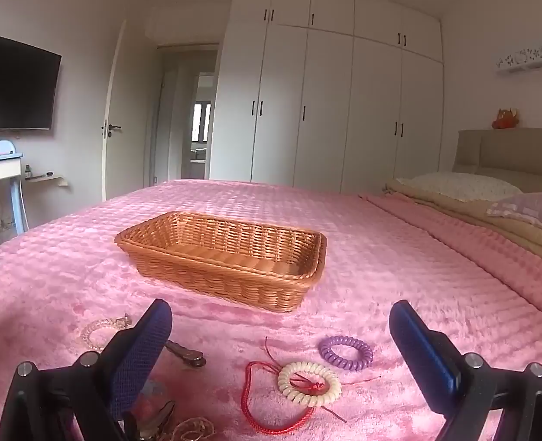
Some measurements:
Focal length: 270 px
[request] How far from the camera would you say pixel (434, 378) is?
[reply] 0.2 ft
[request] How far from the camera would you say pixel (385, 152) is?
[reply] 7.0 ft
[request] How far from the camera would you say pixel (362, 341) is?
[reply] 0.8 ft
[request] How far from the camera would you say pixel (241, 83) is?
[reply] 6.6 ft
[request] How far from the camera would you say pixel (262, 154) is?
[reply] 7.1 ft
